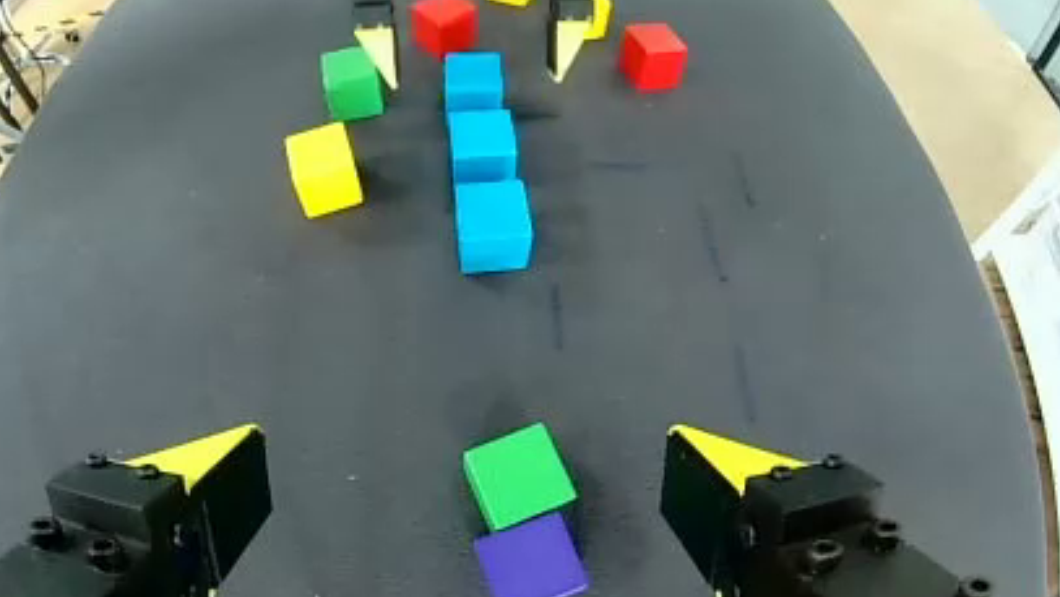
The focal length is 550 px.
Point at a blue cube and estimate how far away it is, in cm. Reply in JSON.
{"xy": [496, 220], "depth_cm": 23.2}
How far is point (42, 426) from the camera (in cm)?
19.6
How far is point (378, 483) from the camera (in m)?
0.198
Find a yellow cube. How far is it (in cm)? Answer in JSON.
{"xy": [321, 155], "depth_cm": 24.9}
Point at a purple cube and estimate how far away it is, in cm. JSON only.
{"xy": [530, 561], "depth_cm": 15.7}
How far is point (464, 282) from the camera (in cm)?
24.9
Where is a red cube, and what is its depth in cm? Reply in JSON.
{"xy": [652, 53], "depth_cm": 30.1}
